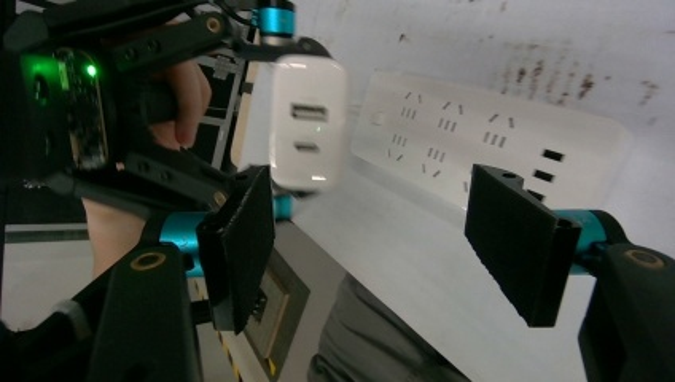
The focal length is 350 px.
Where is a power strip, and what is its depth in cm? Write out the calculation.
Location: (436, 126)
Opposite edges: (358, 123), (609, 179)
Apparent size = sqrt((609 - 358)^2 + (179 - 123)^2) = 257 px
Actual size ≈ 21.0 cm
Depth = focal length * actual size / apparent size = 350 * 21.0 / 257 = 28.6 cm
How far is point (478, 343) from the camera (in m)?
0.277
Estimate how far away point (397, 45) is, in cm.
35.6
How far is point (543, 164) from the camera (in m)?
0.221
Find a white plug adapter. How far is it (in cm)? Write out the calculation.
Location: (311, 174)
Opposite edges: (308, 56), (308, 191)
Apparent size = 191 - 56 = 135 px
Actual size ≈ 5.6 cm
Depth = focal length * actual size / apparent size = 350 * 5.6 / 135 = 14.5 cm
